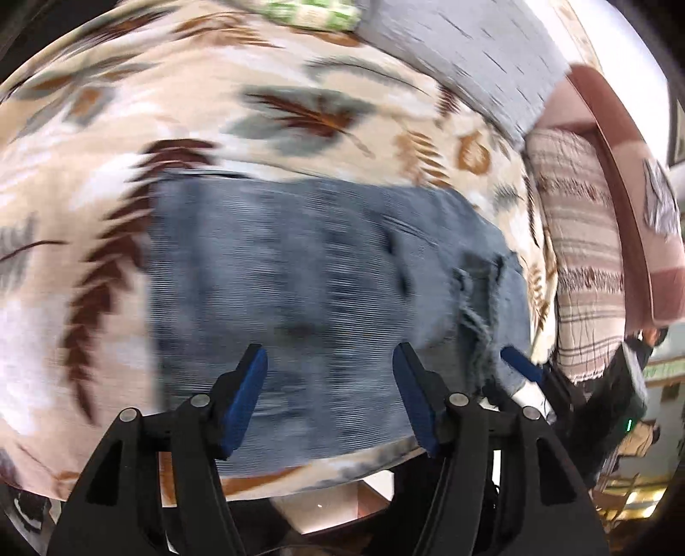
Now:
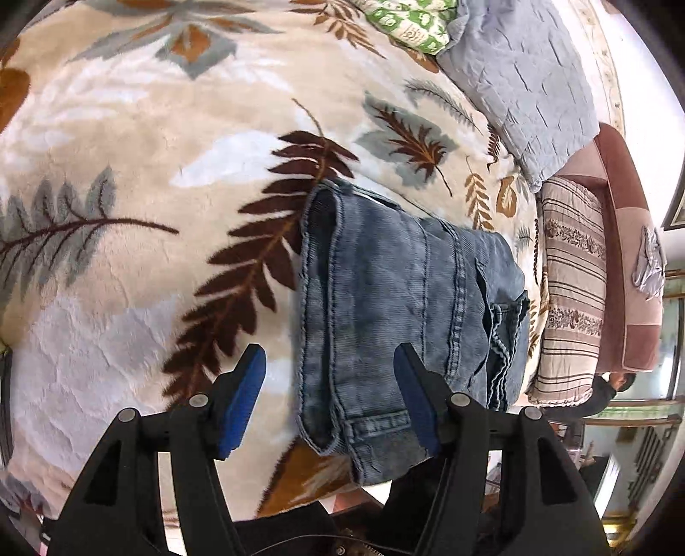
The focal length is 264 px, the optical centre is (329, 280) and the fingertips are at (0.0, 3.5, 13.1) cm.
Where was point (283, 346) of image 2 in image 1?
[139, 323]
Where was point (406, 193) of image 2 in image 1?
[284, 163]
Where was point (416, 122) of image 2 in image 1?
[310, 94]
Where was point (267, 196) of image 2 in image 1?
[128, 202]
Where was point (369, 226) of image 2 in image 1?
[191, 201]
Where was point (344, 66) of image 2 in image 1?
[220, 69]
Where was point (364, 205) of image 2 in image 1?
[191, 184]
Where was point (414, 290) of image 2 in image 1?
[260, 255]
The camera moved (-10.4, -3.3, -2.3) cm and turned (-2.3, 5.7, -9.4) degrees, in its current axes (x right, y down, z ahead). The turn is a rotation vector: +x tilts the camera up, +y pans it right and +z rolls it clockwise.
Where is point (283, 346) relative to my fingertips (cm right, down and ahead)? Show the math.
Same point in image 1: (139, 323)
Lens distortion: too large to triangulate
Estimated depth ~ 14.0 cm
Right of the camera = (x - centre x) * depth / focal length = (283 - 329) * 14.0 / 264 = -2.4 cm
Down from the camera = (y - centre y) * depth / focal length = (346 - 280) * 14.0 / 264 = 3.5 cm
From the fingertips = (right, down, depth) - fingertips = (-2.4, 3.5, 14.0) - (0.0, 3.5, 13.1) = (-2.4, 0.0, 0.9) cm
Would closing now pinch that exact spot? maybe
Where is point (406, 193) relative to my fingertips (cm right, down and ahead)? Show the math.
Same point in image 1: (284, 163)
Lens distortion: small
Without the rotation = (284, 163) rotated by (2.3, -5.7, 9.4) degrees = (277, 140)
Disparity in x = 277 - 406 = -129 px
Pixels from centre = 277 - 329 = -52 px
Depth = (focal length * move right - pixels from centre * move ahead) / disparity = (264 * (-10.4) - (-52) * (-2.3)) / (-129) = (-2745.6 - 119.6) / (-129) = -2865.2 / (-129) = 22.2 cm
Right of the camera ~ 6.9 cm
Down from the camera ~ -7.8 cm
From the fingertips = (right, down, depth) - fingertips = (6.9, -7.8, 22.2) - (0.0, 3.5, 13.1) = (6.9, -11.3, 9.1) cm
Would closing now pinch that exact spot? no
